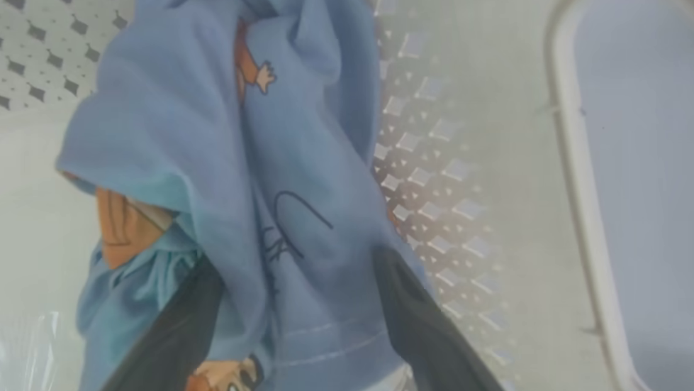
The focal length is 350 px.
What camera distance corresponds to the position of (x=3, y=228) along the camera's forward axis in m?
0.139

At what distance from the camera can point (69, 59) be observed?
0.376ft

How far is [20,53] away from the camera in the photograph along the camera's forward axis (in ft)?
0.341

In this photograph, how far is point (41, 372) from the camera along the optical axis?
14.2cm

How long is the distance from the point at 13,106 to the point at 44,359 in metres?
0.116

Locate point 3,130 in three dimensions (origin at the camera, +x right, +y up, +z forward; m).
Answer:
(-0.146, 0.029, 0.131)

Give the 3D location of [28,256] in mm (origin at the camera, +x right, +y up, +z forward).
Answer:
(-148, -28, 143)

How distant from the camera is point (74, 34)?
4.14 inches

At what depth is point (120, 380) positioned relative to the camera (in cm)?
5.7

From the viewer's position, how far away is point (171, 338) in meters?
0.068

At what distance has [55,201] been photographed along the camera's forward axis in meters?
0.148

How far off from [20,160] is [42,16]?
83mm
